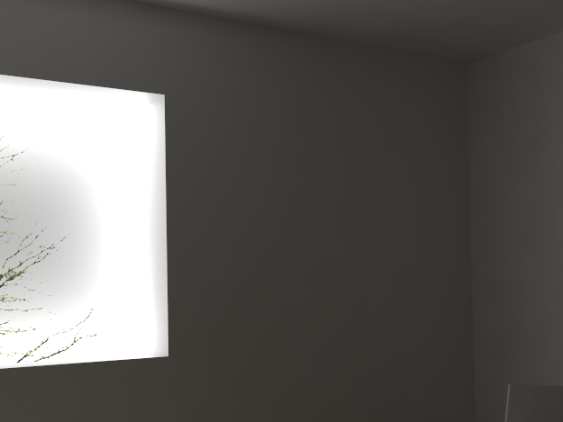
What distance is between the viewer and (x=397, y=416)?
4.49 meters

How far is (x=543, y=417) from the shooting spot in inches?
79.4

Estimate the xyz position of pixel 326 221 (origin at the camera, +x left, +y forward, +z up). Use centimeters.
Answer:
(-25, 435, -6)

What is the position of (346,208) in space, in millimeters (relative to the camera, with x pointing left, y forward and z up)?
(-360, 4426, 14)

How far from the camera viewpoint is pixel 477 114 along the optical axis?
489cm

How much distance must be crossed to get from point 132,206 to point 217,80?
31.1 inches

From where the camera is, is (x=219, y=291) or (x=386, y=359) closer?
(x=219, y=291)

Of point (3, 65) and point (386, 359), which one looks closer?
point (3, 65)

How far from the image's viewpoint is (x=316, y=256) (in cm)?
429

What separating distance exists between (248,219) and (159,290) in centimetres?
58

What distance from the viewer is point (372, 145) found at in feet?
15.0

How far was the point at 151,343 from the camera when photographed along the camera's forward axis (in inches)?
157

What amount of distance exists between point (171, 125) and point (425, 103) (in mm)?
1660

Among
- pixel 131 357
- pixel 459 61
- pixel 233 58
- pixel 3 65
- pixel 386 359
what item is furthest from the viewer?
pixel 459 61

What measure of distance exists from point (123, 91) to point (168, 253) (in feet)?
2.60

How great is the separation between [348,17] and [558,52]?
1216 millimetres

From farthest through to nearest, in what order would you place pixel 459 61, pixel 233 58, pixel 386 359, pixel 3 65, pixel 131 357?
pixel 459 61, pixel 386 359, pixel 233 58, pixel 131 357, pixel 3 65

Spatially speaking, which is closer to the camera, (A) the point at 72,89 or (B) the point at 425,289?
(A) the point at 72,89

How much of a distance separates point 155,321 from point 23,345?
2.05ft

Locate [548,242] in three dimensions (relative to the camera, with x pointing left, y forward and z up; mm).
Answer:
(-1485, 4377, -174)

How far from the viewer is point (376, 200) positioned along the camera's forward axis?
454 cm

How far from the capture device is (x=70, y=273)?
158 inches

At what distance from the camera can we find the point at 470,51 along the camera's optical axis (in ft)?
15.6
